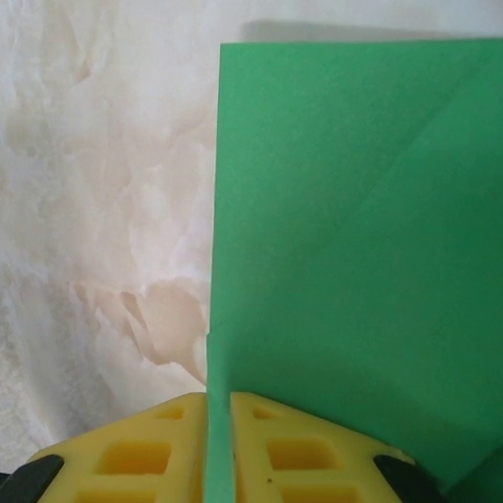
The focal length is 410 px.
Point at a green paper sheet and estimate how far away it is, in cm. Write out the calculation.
Position in the image: (381, 293)
Endpoints: (379, 44), (379, 438)
Size in pixels = 438 - 44 = 394 px
Physical size: about 6.1 cm
Distance from the camera = focal length * physical size / size in pixels = 410 * 6.1 / 394 = 6.3 cm
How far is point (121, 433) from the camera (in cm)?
7.1
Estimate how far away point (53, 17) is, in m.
0.13
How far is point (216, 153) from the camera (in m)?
0.08
